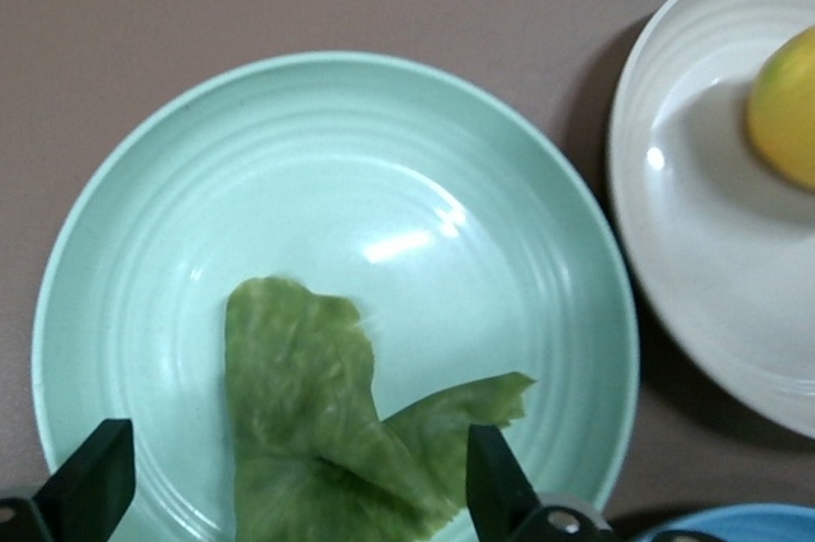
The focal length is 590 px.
Which way should I slide the picture under the crop box to centre the plate at pixel [716, 232], left or right?
A) left
B) right
A
Compared with the left side of the image, does the right side show more or less of the lemon?
A) less
B) more
B
